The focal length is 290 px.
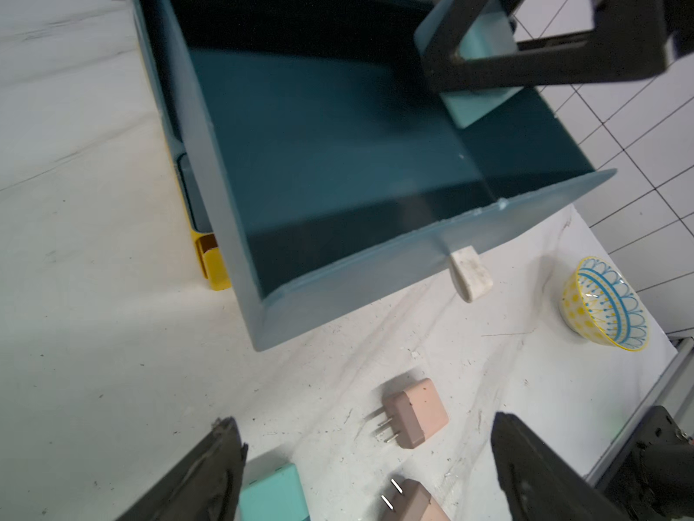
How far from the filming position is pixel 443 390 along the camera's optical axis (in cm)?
29.6

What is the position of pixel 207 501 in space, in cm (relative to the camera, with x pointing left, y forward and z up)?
(3.7, 7.9, -6.0)

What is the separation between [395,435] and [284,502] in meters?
0.100

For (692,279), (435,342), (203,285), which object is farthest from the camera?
(692,279)

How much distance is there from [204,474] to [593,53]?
16.1 centimetres

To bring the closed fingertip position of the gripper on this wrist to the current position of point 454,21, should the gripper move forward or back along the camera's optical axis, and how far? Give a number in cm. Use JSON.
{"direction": "forward", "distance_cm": 1.9}

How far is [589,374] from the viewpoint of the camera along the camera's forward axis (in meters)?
0.373

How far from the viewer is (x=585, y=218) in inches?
22.56

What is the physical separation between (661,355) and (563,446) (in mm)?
293

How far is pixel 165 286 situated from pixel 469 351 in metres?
0.310

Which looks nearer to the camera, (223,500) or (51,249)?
(223,500)

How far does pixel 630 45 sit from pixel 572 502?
115 millimetres

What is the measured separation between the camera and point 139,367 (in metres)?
0.223

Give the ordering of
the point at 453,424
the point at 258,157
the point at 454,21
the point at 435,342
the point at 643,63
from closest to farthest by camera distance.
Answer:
the point at 643,63
the point at 454,21
the point at 258,157
the point at 453,424
the point at 435,342

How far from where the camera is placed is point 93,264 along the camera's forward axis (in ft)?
0.794

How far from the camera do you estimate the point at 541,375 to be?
0.346 meters

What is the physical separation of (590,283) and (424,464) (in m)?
0.338

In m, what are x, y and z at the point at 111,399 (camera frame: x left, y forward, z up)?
(0.164, 0.211, -0.091)

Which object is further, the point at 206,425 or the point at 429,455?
the point at 429,455

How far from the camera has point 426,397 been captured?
0.848ft

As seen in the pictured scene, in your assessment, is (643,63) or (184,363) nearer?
(643,63)

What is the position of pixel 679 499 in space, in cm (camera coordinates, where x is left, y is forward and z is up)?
(-34.4, 28.5, -23.2)

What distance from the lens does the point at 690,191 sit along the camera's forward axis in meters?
0.438

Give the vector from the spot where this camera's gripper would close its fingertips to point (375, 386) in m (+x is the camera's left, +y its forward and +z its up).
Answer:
(-0.023, 0.179, -0.061)

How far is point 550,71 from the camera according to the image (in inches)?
3.97

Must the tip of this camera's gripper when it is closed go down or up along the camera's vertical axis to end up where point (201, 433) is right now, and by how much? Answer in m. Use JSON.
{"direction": "down", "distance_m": 0.068}

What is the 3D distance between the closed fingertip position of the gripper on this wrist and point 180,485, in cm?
5.0
